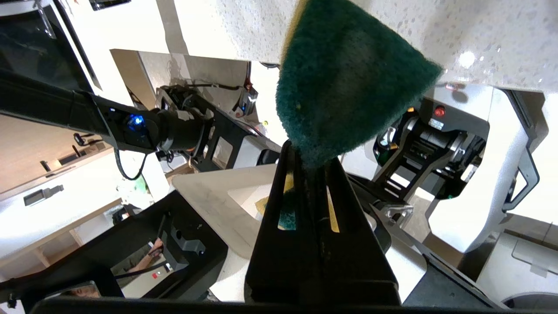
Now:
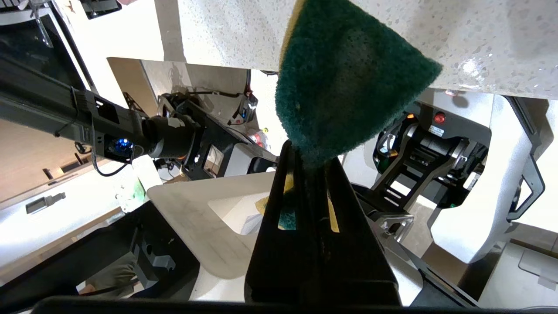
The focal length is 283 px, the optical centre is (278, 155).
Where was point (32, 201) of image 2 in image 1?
[30, 193]
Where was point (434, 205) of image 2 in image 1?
[432, 196]
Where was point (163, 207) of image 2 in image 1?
[188, 196]
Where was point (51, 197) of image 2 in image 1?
[49, 190]
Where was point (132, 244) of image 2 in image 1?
[159, 231]
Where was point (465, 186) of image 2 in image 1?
[463, 177]
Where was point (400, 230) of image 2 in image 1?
[401, 220]
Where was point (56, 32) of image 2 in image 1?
[57, 22]
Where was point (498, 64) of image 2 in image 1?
[507, 63]
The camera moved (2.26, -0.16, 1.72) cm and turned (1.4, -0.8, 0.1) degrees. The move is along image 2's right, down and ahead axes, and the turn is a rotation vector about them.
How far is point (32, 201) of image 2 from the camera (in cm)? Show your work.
Same point in image 1: (30, 193)
Lens distortion: small
Corrected for the turn = (30, 193) rotated by (-1.4, 0.8, -0.1) degrees = (36, 200)
Disparity in x = 36 - 32 = 4 px, too small to triangulate
Estimated depth ≈ 255.8 cm
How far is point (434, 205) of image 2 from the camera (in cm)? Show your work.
Same point in image 1: (432, 196)
Lens distortion: small
Corrected for the turn = (432, 196) rotated by (-1.4, 0.8, -0.1) degrees = (438, 203)
Disparity in x = 438 - 434 = 4 px, too small to triangulate
Estimated depth ≈ 100.6 cm
